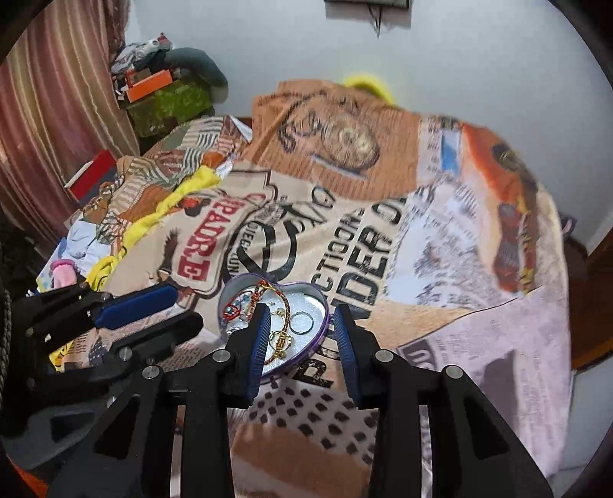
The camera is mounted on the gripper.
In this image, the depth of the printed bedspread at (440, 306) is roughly 7.6in.
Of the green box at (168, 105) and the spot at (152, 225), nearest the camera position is the spot at (152, 225).
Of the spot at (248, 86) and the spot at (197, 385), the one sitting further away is the spot at (248, 86).
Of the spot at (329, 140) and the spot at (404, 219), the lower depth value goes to the spot at (404, 219).
